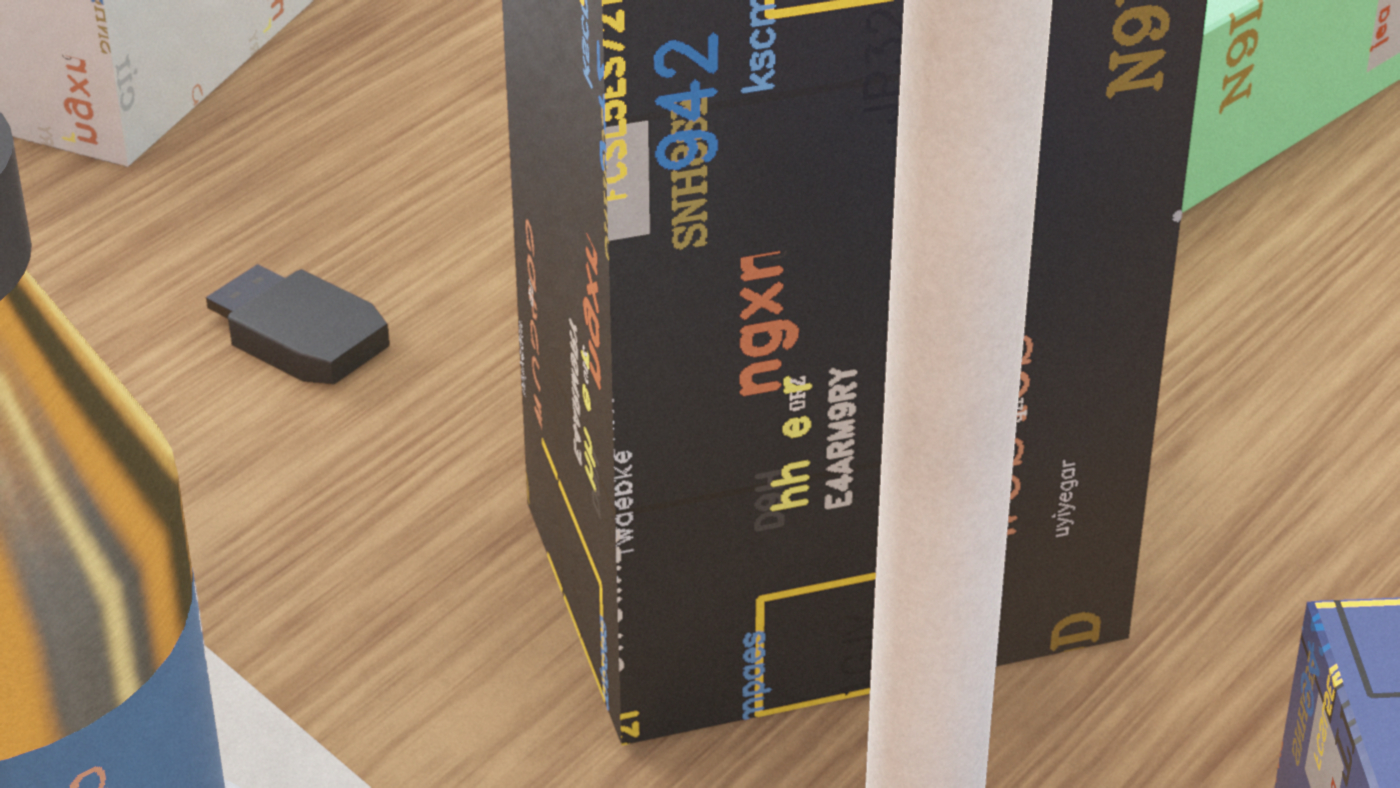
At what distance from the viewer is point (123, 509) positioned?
0.302 meters

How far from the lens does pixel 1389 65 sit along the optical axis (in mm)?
604

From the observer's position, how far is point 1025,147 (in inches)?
9.98

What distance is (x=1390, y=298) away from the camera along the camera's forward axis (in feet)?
1.795

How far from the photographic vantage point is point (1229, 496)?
1.639ft

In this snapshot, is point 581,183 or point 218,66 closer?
point 581,183

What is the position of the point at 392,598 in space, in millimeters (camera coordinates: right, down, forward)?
(-52, 35, 478)

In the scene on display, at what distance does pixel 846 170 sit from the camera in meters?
0.394

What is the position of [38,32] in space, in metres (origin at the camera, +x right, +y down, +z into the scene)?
(-0.135, -0.074, 0.572)

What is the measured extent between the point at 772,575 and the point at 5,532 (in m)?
0.168

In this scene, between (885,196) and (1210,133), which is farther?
(1210,133)

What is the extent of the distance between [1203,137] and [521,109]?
0.592 ft

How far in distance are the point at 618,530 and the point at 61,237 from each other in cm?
19.1

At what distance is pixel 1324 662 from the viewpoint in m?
0.363

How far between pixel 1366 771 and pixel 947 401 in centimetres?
10.7

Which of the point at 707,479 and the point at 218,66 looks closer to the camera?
the point at 707,479

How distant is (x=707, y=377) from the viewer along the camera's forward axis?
40.9 cm

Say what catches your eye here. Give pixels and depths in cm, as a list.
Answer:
- plug (300, 324): 52.9 cm
